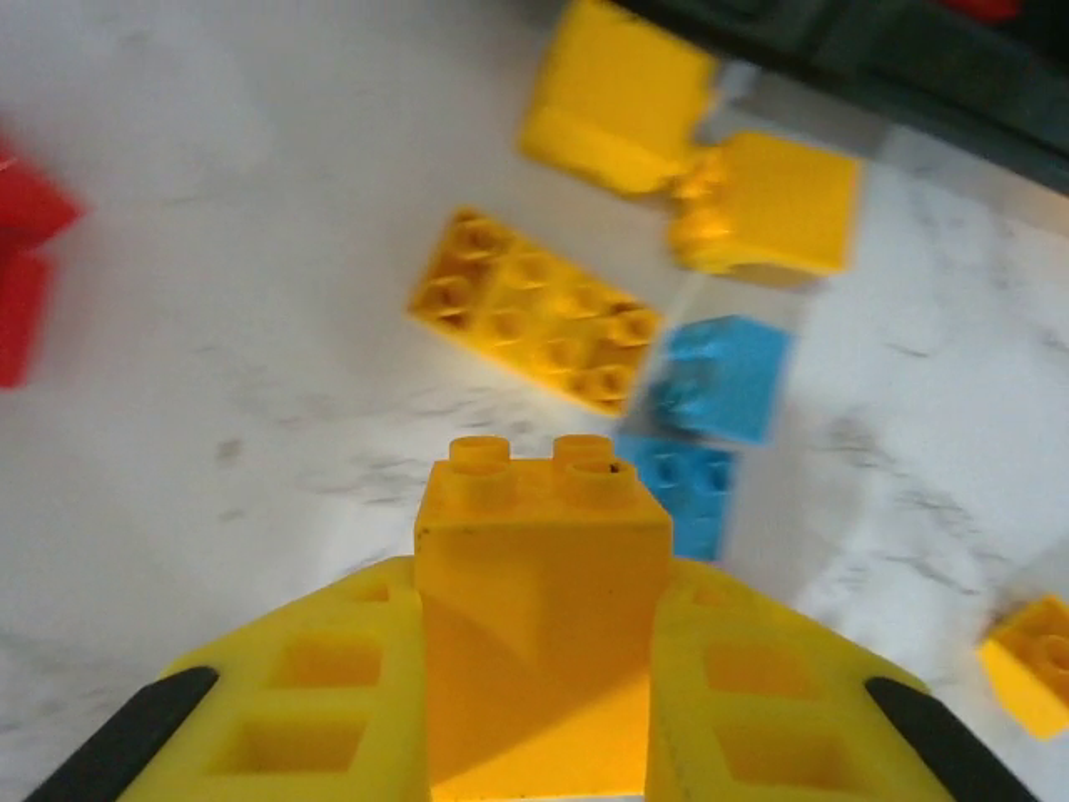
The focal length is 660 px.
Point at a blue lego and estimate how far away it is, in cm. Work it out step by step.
Location: (719, 385)
Opposite edges: (705, 434), (732, 317)
Size in the image = sqrt((732 - 705)^2 + (434 - 317)^2) = 120 px
True size: about 3.2 cm
Distance = focal length * true size / size in the image = 660 * 3.2 / 120 = 17.6 cm
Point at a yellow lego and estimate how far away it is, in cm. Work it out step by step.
Location: (622, 99)
Opposite edges: (543, 68), (694, 128)
Size in the image = sqrt((694 - 543)^2 + (128 - 68)^2) = 162 px
True size: about 4.1 cm
Distance = focal length * true size / size in the image = 660 * 4.1 / 162 = 16.7 cm
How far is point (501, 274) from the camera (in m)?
0.167
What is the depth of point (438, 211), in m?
0.182
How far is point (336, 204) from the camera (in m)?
0.175
